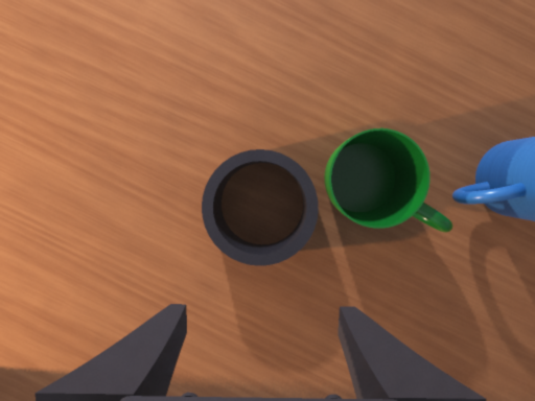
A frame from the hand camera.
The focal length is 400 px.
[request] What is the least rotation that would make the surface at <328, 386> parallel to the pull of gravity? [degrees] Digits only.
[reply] 90
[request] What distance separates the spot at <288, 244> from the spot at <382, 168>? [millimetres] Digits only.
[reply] 116
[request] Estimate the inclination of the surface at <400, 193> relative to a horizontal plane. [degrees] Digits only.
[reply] 85
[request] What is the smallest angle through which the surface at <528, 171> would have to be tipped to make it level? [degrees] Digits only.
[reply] 90
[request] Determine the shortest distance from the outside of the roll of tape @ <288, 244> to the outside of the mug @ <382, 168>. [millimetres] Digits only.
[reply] 9
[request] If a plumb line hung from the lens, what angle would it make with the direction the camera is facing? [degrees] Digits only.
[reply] 4
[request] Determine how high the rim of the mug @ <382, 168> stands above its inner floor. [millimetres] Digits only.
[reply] 70
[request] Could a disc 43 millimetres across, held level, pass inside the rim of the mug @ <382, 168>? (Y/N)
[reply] Y
